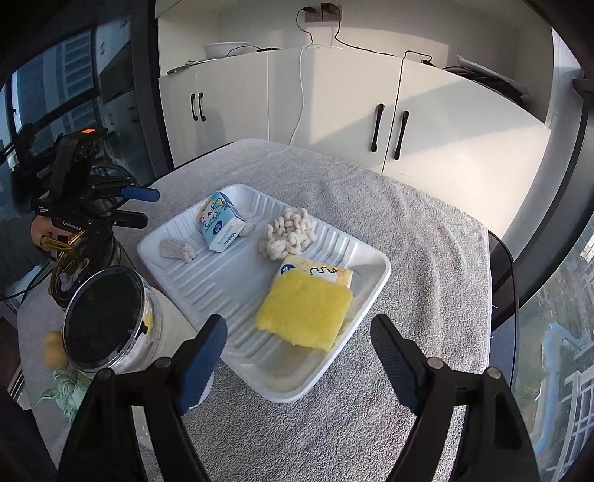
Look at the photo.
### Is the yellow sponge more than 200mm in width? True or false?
False

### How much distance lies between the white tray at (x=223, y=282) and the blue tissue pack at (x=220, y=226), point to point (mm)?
68

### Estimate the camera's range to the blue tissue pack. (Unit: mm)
264

